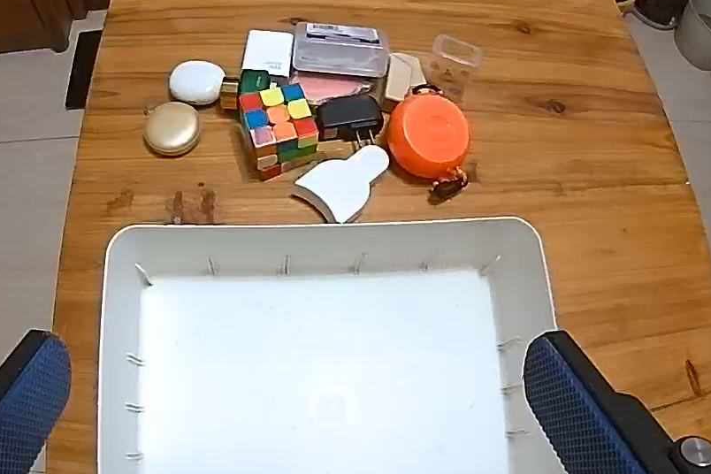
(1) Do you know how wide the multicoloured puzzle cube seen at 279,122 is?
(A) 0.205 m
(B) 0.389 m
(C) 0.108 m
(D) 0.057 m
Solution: (D) 0.057 m
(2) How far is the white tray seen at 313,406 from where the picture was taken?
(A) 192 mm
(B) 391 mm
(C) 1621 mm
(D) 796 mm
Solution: (B) 391 mm
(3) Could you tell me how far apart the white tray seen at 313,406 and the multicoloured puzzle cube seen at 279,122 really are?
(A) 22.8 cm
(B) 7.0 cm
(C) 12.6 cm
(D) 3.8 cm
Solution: (A) 22.8 cm
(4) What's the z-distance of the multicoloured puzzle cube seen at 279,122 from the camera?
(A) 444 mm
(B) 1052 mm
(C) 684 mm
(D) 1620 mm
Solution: (A) 444 mm
